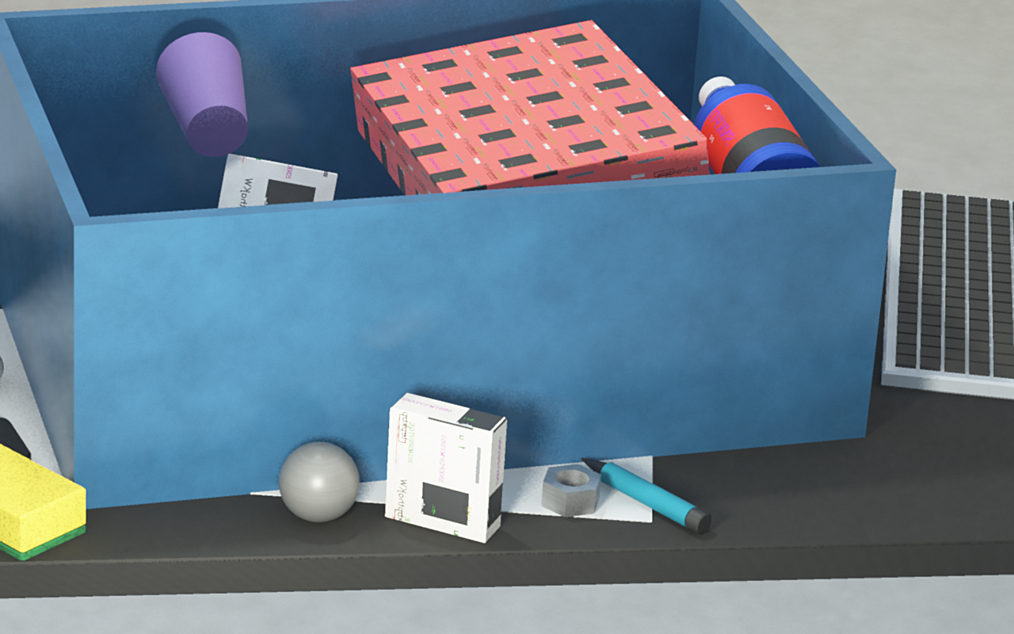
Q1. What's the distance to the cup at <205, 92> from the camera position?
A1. 2.6 m

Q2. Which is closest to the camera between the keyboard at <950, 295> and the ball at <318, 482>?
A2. the ball

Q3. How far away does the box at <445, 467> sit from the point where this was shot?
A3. 2.4 m

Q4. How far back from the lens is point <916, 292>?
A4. 2.7 m

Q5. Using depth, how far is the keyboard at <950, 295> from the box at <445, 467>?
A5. 0.6 m

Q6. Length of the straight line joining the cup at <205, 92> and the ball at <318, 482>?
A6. 0.4 m

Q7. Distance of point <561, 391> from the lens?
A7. 2.5 m

